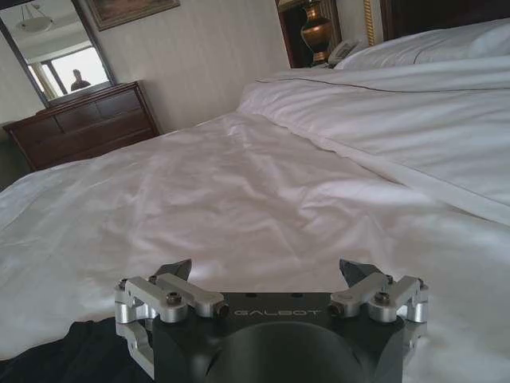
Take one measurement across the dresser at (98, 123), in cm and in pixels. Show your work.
Physical size ≈ 112.9 cm
Opposite edges: (21, 149), (147, 107)
Size in the image = √((147 − 21)² + (149 − 107)²) = 133 px
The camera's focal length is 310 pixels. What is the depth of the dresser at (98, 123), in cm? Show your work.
Distance = focal length × physical size ÷ size in the image = 310 × 112.9 ÷ 133 = 263.2 cm
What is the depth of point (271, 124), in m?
1.052
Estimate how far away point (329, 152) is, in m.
0.703
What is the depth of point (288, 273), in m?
0.394
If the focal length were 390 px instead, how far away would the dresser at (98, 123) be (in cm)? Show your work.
Distance = focal length × physical size ÷ size in the image = 390 × 112.9 ÷ 133 = 331.1 cm
